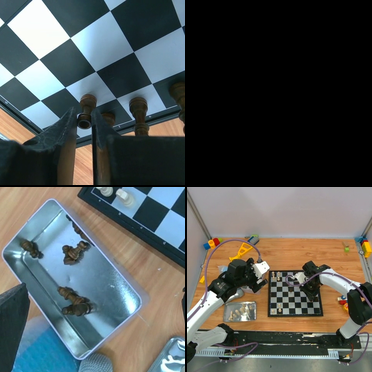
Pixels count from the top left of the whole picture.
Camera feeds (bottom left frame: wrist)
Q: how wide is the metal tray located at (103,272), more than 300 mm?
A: no
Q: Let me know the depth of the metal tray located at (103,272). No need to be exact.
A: 38 cm
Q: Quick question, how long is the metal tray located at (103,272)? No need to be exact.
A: 20 cm
